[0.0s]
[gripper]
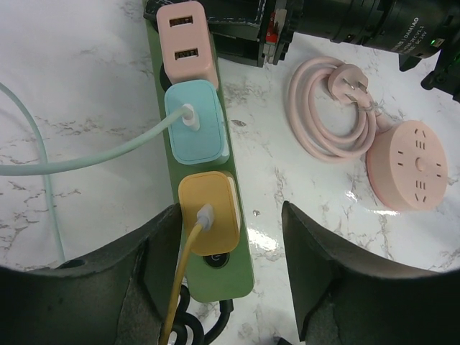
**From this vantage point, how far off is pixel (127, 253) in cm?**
8.2

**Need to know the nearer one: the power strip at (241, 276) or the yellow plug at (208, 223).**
yellow plug

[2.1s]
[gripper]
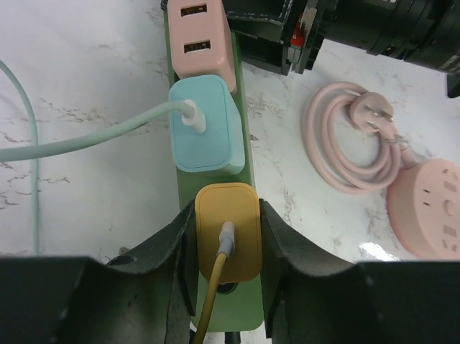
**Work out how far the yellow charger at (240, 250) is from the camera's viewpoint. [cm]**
12.7

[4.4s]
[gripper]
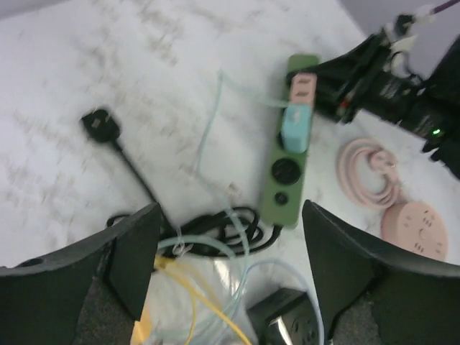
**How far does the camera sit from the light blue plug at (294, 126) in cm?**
31.5

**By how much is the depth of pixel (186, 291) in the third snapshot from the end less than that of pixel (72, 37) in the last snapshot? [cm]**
15.2

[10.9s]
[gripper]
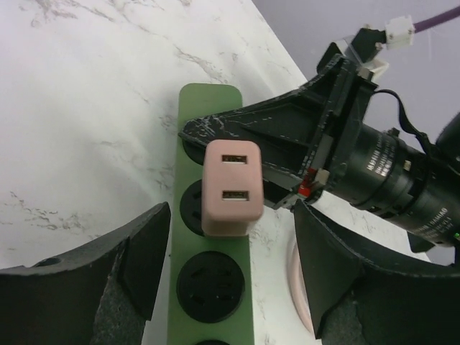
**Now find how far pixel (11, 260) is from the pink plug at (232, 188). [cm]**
11.3

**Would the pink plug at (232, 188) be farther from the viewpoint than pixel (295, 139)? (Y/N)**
N

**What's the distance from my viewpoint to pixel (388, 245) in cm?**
37.5

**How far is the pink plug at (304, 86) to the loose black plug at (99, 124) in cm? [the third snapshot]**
23.8

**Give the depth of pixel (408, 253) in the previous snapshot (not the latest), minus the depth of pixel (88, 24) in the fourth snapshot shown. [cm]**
-12.4

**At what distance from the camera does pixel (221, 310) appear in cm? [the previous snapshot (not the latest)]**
31.9

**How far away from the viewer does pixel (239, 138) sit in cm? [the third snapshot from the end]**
13.5

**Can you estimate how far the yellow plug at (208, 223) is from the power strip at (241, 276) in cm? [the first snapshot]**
7.5

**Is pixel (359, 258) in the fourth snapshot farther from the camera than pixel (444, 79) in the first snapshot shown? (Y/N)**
N

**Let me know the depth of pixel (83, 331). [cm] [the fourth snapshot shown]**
6.8

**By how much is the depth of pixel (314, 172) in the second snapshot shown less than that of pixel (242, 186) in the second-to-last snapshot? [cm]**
11.3

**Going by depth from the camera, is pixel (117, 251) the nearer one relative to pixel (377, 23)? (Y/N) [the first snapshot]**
Y

